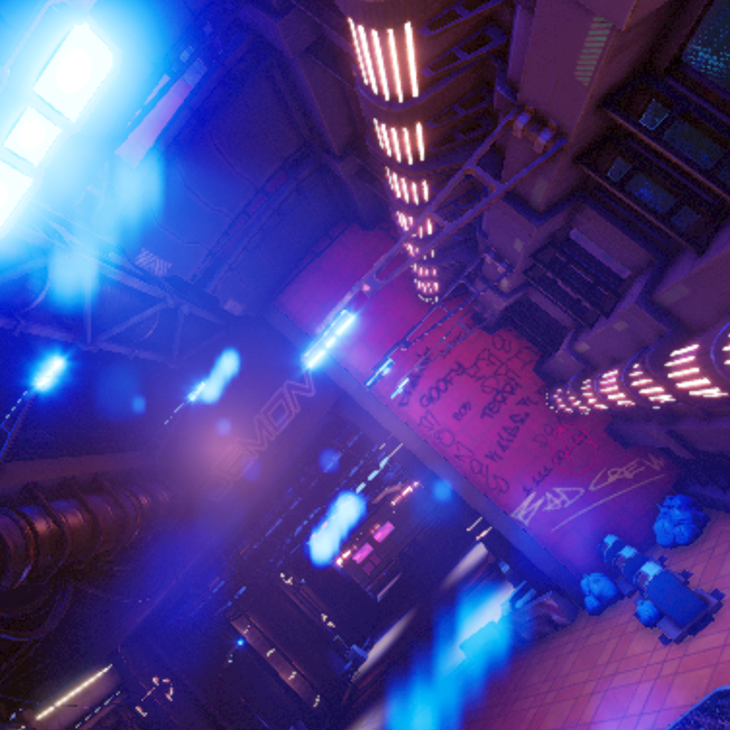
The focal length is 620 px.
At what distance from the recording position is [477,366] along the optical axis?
18527 mm

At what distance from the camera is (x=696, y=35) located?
18.3 feet

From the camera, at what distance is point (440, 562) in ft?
141

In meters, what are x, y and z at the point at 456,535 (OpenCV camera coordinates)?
(6.70, 13.21, 47.55)

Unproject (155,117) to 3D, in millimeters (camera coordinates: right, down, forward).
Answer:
(-6959, -8002, 20623)

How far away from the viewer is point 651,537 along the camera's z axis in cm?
1751

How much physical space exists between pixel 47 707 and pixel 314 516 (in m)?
12.4

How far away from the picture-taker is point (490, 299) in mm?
14333

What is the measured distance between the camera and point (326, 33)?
1011cm

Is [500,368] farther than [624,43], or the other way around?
[500,368]

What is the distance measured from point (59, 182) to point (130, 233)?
226 centimetres

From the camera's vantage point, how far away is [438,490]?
66.8 ft

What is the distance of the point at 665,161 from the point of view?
698 centimetres

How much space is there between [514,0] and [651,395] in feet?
19.3

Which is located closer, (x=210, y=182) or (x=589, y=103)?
(x=589, y=103)

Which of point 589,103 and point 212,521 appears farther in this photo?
point 212,521

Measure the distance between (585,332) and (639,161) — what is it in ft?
19.2

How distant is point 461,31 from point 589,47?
1.88 m

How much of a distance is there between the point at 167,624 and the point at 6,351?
43.9ft

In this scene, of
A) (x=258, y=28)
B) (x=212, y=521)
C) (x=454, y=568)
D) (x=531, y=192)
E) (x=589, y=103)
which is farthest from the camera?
(x=454, y=568)

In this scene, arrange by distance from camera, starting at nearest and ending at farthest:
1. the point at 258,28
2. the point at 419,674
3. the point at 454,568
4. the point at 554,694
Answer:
the point at 258,28 < the point at 554,694 < the point at 419,674 < the point at 454,568

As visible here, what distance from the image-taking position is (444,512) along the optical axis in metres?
68.5

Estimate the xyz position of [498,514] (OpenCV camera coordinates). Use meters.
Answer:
(3.66, 4.31, 17.88)
